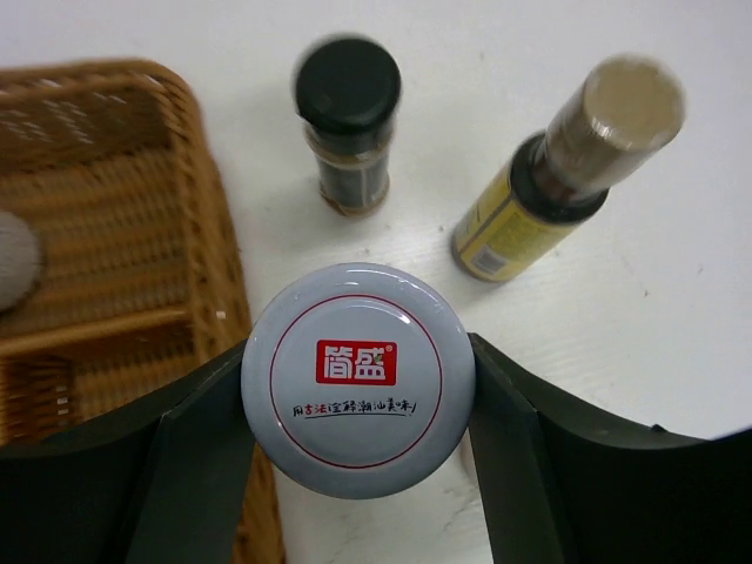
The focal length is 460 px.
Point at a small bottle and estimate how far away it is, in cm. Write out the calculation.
Pixel: (348, 82)
Edges: (306, 126), (393, 126)
Size in the image = 393 - 306 = 87 px
True size ≈ 3.4 cm
Distance from the camera = focal length × true size / size in the image = 460 × 3.4 / 87 = 18.0 cm
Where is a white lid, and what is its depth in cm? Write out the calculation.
Pixel: (358, 378)
Edges: (357, 263), (357, 497)
Size in the image = 497 - 263 = 234 px
True size ≈ 5.7 cm
Distance from the camera = focal length × true size / size in the image = 460 × 5.7 / 234 = 11.2 cm
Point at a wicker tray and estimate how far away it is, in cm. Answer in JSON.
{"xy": [108, 169], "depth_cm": 25.9}
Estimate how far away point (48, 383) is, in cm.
22.1
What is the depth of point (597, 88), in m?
0.12
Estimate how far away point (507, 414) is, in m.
0.10
